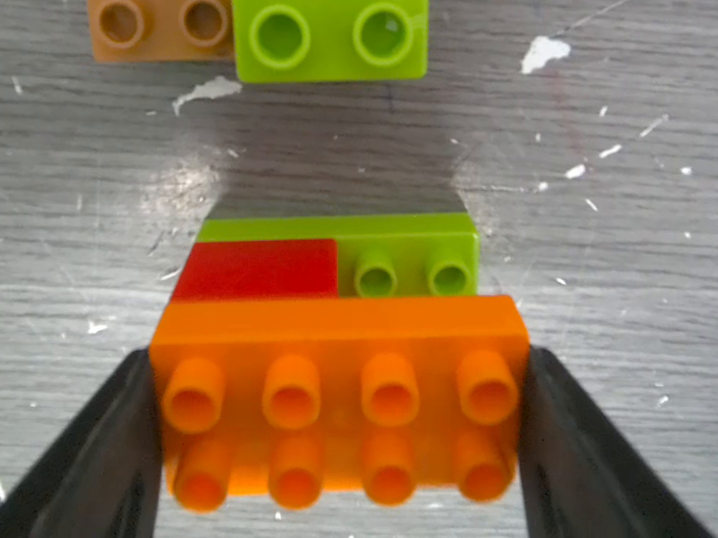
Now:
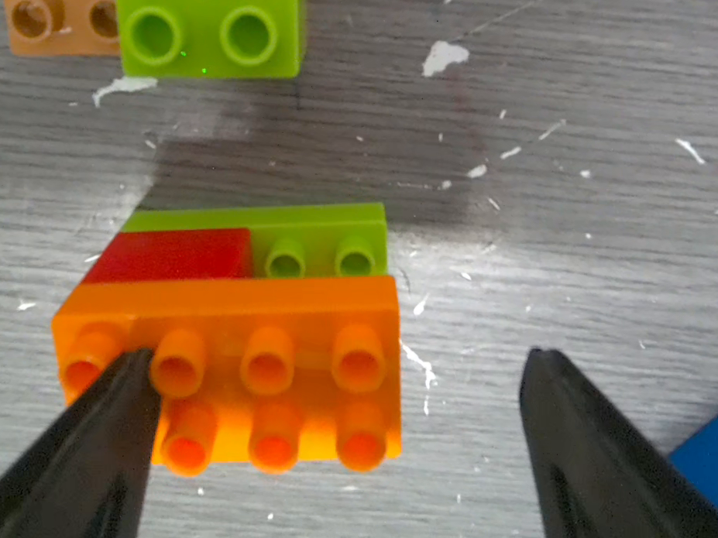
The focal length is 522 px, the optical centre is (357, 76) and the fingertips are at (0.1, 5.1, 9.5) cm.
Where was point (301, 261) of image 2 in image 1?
[393, 275]
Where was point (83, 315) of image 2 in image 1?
[177, 339]
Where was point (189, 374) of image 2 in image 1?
[305, 405]
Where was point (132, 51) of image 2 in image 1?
[255, 54]
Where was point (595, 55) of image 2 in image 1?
[699, 47]
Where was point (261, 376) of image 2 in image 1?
[384, 407]
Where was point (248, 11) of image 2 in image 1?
[383, 8]
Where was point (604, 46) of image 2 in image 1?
[709, 37]
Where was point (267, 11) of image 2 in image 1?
[403, 7]
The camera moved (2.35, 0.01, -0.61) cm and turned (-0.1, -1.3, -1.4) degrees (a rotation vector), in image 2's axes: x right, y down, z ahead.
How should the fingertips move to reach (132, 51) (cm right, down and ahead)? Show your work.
Same point in image 1: (255, 54)
Lens distortion: small
Without the rotation = (255, 54) rotated by (0.1, 1.3, 1.4) degrees = (268, 51)
Parallax in x = 268 − 132 = 136 px
Pixels from centre = 268 − 357 = -89 px
Depth = (focal length × move right − pixels from centre × move ahead) ÷ parallax = (522 × 2.35 − (-89) × (-0.61)) ÷ 136 = (1226.7 − 54.29) ÷ 136 = 1172.41 ÷ 136 = 8.6 cm
Right of the camera = (x − centre x) × depth ÷ focal length = (132 − 357) × 8.6 ÷ 522 = -3.7 cm
Down from the camera = (y − centre y) × depth ÷ focal length = (51 − 76) × 8.6 ÷ 522 = -0.4 cm
Offset = (right, down, depth) − fingertips = (-3.7, -0.4, 8.6) − (0.1, 5.1, 9.5) = (-3.8, -5.5, -0.9) cm
Is that point where the fingertips would close? no
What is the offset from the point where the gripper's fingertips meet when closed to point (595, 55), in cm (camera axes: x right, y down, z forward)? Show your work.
Same point in image 1: (699, 47)
Lens distortion: small
Without the rotation = (699, 47) rotated by (0.1, 1.3, 1.4) degrees = (717, 54)
Parallax in x = 717 − 595 = 122 px
Pixels from centre = 717 − 357 = 360 px
Depth = (focal length × move right − pixels from centre × move ahead) ÷ parallax = (522 × 2.35 − 360 × (-0.61)) ÷ 122 = (1226.7 − (-219.6)) ÷ 122 = 1446.3 ÷ 122 = 11.9 cm
Right of the camera = (x − centre x) × depth ÷ focal length = (595 − 357) × 11.9 ÷ 522 = 5.4 cm
Down from the camera = (y − centre y) × depth ÷ focal length = (55 − 76) × 11.9 ÷ 522 = -0.5 cm
Offset = (right, down, depth) − fingertips = (5.4, -0.5, 11.9) − (0.1, 5.1, 9.5) = (5.3, -5.6, 2.4) cm
Is that point where the fingertips would close? no
